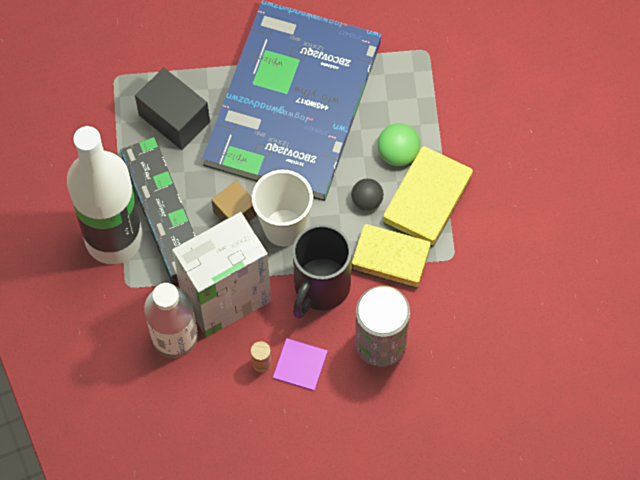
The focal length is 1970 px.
Query: Depth estimate for the sponge @ x=390, y=256, please. No need to be exact.
Result: Around 254 centimeters
Query: How far is the spot at pixel x=248, y=139 from where the picture was taken? No need to be exact.
Result: Around 261 centimeters
Query: In this image, is the can @ x=382, y=326 over 530 centimeters away from the camera?
Result: No
Query: What distance separates the block @ x=233, y=203 from the camera? No need to be exact.
Result: Around 255 centimeters
